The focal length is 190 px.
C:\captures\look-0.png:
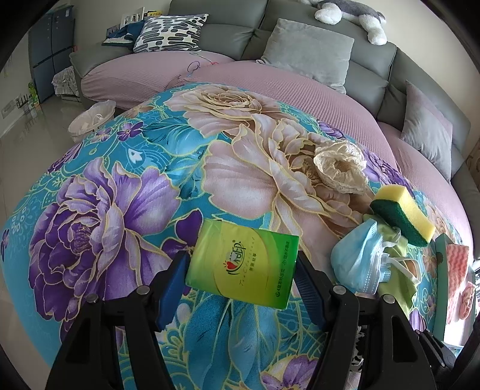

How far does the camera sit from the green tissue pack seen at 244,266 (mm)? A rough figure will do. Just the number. 103
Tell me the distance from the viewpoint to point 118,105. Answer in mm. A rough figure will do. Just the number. 590
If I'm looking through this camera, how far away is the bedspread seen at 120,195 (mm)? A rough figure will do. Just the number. 166
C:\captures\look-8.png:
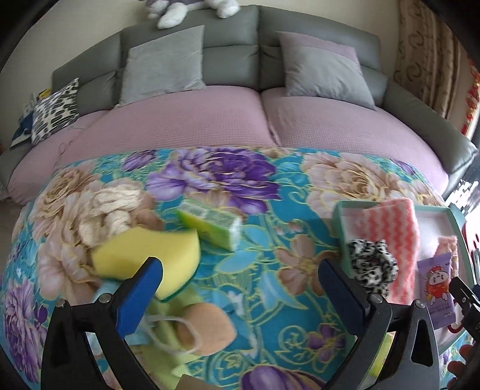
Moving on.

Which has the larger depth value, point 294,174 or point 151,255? point 294,174
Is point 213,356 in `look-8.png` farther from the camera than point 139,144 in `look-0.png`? no
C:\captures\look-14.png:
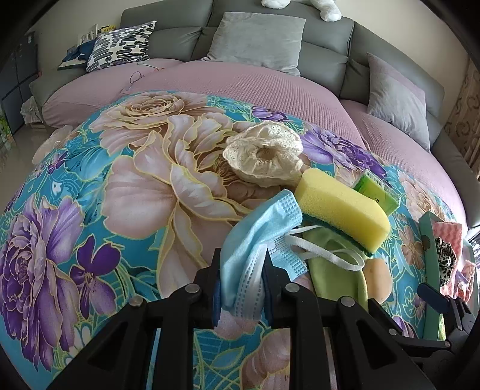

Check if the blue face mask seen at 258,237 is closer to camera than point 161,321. no
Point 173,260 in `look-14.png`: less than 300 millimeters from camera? yes
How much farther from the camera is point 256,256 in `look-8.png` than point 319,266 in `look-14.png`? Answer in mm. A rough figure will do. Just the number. 49
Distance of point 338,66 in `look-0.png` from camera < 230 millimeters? no
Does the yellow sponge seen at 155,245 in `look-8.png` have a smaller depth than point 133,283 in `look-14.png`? no
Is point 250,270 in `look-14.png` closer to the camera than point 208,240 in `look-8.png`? yes
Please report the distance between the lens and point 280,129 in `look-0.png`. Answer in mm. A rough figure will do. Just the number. 278
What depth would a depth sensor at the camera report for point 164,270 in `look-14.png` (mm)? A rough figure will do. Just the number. 136
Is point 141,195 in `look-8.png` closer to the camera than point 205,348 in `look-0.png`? no
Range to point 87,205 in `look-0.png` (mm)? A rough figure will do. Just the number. 148
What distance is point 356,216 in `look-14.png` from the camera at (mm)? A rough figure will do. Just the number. 125
